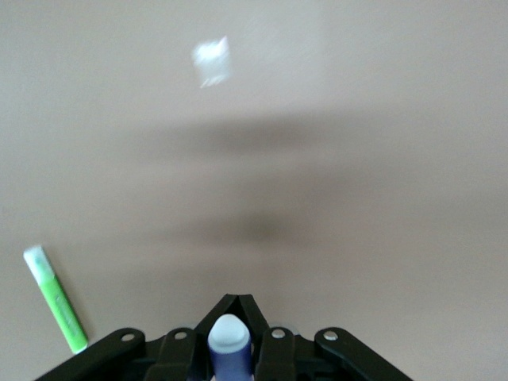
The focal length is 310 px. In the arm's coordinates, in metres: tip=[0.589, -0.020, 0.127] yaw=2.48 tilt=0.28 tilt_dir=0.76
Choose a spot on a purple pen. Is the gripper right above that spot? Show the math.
Purple pen: pixel (230, 341)
Where the gripper would land: (250, 210)
Offset right in the picture ≈ 0.002 m
Offset up in the picture ≈ 0.025 m, after correcting for the viewing angle (in raw pixels, the point is below the landing spot)
Picture right, in the arm's axes = (cos(yaw), sin(yaw)) = (cos(2.48), sin(2.48)) = (-0.789, 0.614)
Picture up, in the arm's axes = (-sin(yaw), cos(yaw)) = (-0.614, -0.789)
Move = offset right * picture right + offset up * picture up = 0.002 * (-0.789, 0.614) + 0.025 * (-0.614, -0.789) = (-0.017, -0.018) m
Goal = tip + move = (0.589, -0.020) + (-0.017, -0.018) = (0.572, -0.038) m
Distance to move = sqrt((-0.017)^2 + (-0.018)^2) = 0.025 m
Lined up (within 0.02 m)? 0.025 >= 0.02, so no
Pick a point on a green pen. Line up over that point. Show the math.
Green pen: pixel (55, 299)
Where the gripper would land: (250, 210)
Offset right in the picture ≈ -0.206 m
Offset up in the picture ≈ -0.096 m
Picture right, in the arm's axes = (cos(yaw), sin(yaw)) = (cos(2.48), sin(2.48)) = (-0.789, 0.614)
Picture up, in the arm's axes = (-sin(yaw), cos(yaw)) = (-0.614, -0.789)
Move = offset right * picture right + offset up * picture up = -0.206 * (-0.789, 0.614) + (-0.096) * (-0.614, -0.789) = (0.221, -0.051) m
Goal = tip + move = (0.589, -0.020) + (0.221, -0.051) = (0.810, -0.071) m
Distance to move = sqrt(0.221^2 + (-0.051)^2) = 0.227 m
Already lined up (within 0.02 m)? 0.227 >= 0.02, so no
